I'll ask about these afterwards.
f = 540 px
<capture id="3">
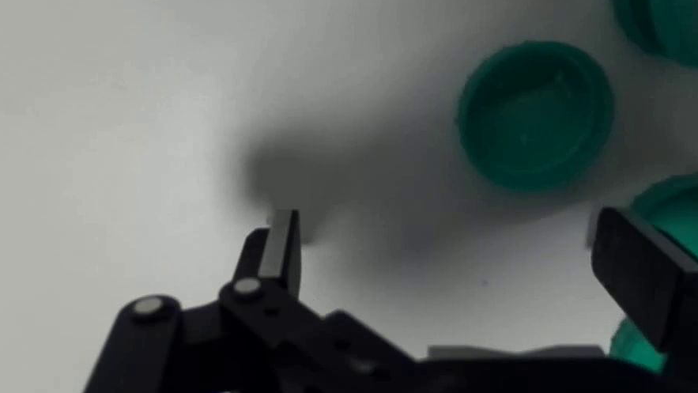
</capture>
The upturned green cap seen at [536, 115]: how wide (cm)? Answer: 4.2
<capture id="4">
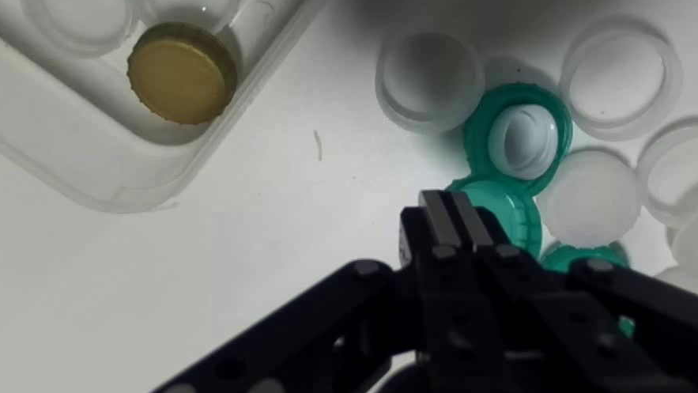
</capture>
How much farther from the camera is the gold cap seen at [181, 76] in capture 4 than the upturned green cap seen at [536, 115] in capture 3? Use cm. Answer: 4.5
